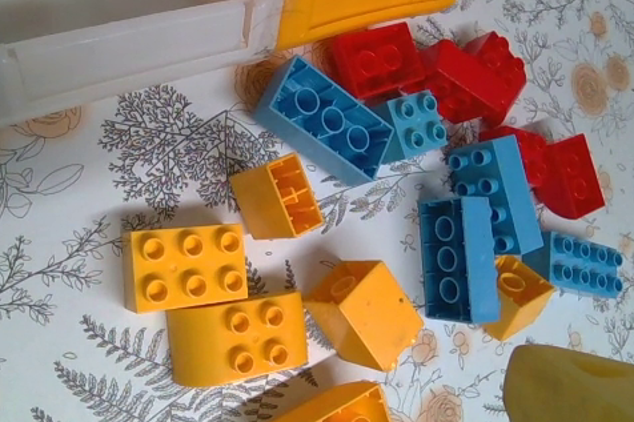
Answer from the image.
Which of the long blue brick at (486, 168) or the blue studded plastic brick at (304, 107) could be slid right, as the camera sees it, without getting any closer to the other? the long blue brick
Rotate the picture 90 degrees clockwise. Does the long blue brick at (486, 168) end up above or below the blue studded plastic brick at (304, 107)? below
